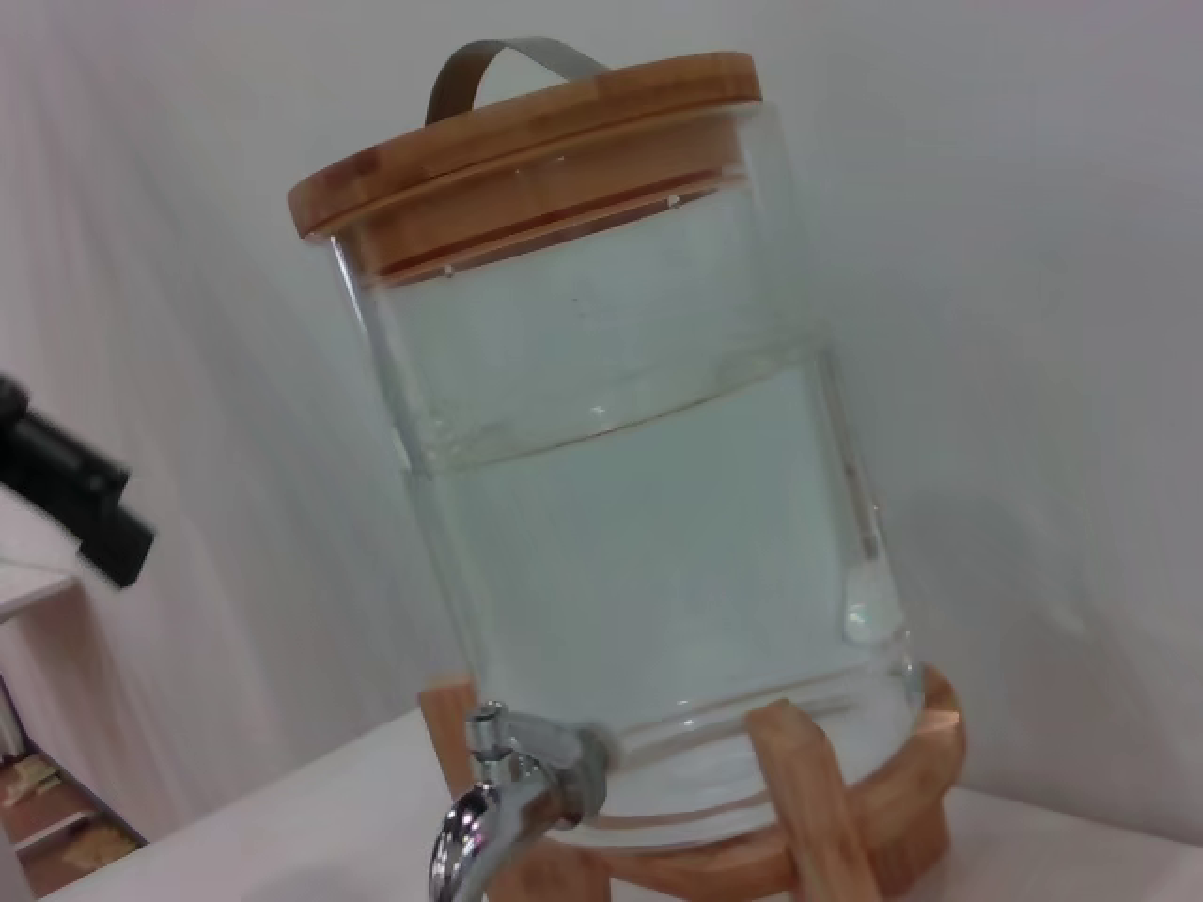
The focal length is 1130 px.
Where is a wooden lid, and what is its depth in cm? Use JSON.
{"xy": [474, 141], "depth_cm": 30.1}
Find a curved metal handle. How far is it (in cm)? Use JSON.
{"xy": [453, 94], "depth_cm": 36.9}
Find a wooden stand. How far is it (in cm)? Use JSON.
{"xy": [846, 844], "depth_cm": 31.4}
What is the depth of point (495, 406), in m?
0.34
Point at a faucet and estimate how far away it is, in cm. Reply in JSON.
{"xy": [540, 769], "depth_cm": 34.8}
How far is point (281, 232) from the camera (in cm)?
88.5
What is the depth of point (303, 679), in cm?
115.3
